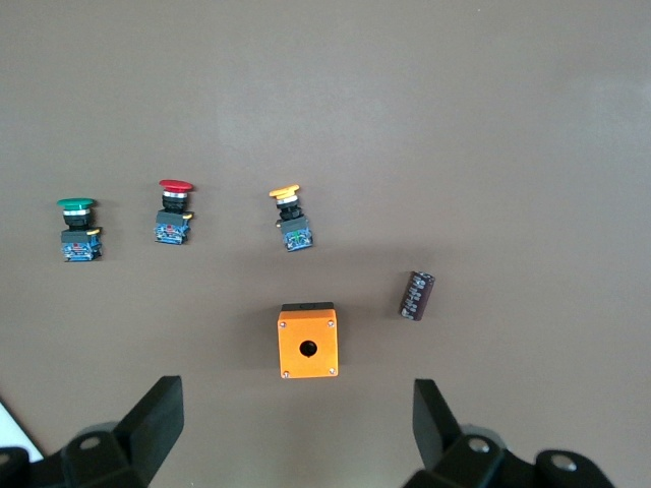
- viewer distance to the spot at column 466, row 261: 54cm
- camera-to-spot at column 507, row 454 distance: 11cm
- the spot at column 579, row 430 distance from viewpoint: 60cm
